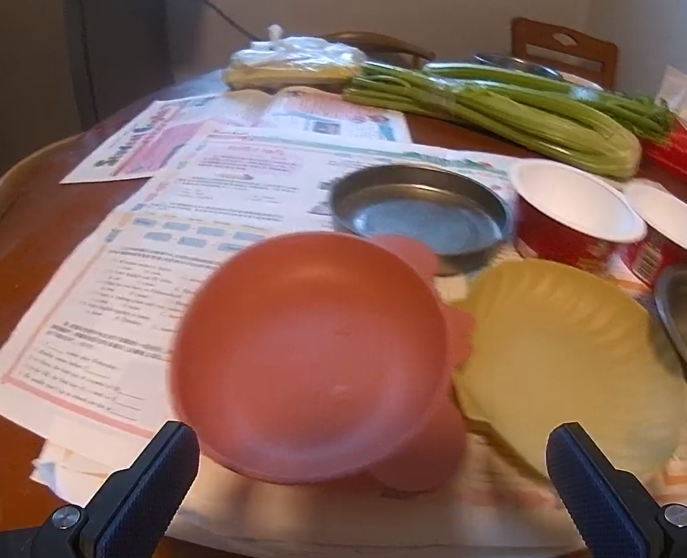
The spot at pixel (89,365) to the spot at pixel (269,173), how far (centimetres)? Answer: 23.7 centimetres
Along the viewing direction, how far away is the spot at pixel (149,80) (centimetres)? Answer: 112.7 centimetres
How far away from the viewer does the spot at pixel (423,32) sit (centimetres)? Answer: 129.2 centimetres
